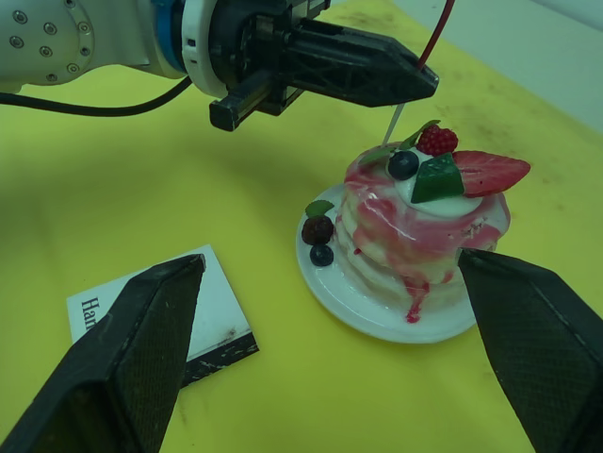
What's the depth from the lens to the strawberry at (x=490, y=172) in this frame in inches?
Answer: 6.5
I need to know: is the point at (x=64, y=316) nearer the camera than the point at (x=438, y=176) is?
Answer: No.
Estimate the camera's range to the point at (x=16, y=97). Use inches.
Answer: 7.6
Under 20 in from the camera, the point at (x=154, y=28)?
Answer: Yes.
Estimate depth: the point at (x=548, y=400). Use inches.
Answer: 2.6
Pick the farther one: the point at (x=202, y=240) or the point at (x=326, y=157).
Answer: point at (x=326, y=157)
